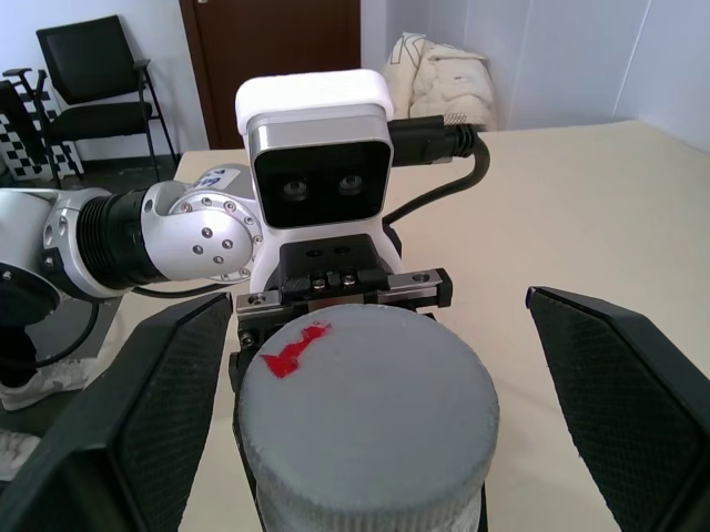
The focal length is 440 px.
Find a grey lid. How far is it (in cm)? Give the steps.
Location: (373, 438)
Edges: (239, 417), (497, 417)
Size in pixels = 497 - 239 = 258 px
Actual size ~ 4.6 cm
Distance = focal length * actual size / size in pixels = 440 * 4.6 / 258 = 7.8 cm
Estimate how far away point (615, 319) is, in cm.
7.4
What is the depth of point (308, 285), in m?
0.148
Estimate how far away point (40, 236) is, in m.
0.244
